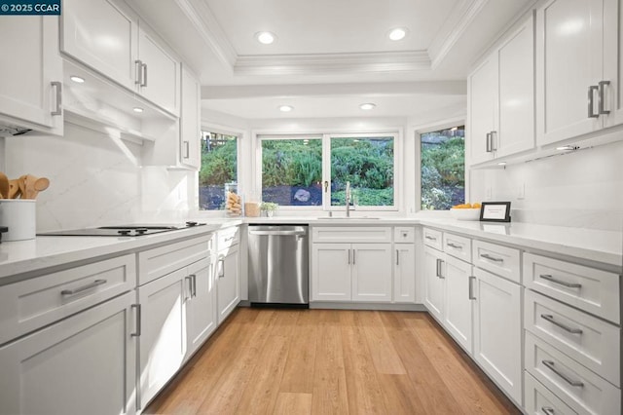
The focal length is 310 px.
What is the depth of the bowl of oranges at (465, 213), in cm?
276.6
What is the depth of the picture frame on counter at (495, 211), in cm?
252.3
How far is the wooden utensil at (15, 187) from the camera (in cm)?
129.3
